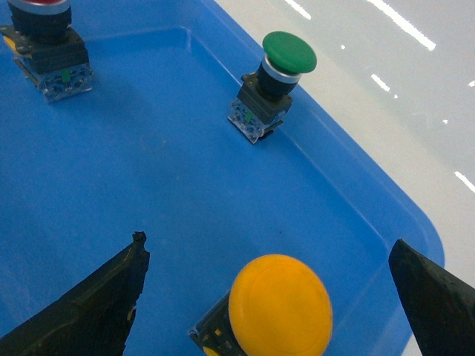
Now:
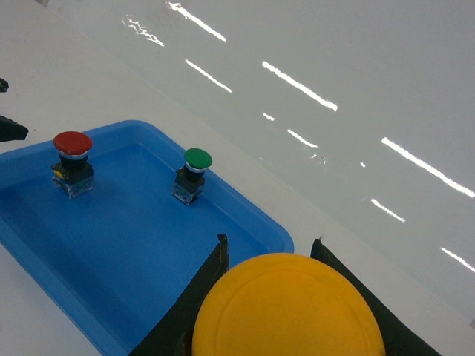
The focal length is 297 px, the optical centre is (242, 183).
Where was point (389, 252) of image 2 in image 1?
out of view
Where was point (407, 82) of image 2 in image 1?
out of view
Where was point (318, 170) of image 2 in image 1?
out of view
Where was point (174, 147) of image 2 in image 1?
[242, 39]
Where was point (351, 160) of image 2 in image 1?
out of view
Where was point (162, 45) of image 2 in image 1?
out of view
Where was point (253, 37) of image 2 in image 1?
out of view
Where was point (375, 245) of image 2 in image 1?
out of view
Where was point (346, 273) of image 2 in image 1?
on the gripper
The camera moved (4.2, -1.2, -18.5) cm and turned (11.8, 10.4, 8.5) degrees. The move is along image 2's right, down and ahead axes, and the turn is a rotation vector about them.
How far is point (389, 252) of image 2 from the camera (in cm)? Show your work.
Match in image 1: out of view, so can't triangulate
Depth by eye: about 52.6 cm
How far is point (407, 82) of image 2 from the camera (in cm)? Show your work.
Match in image 1: out of view, so can't triangulate
Depth by eye: about 48.3 cm
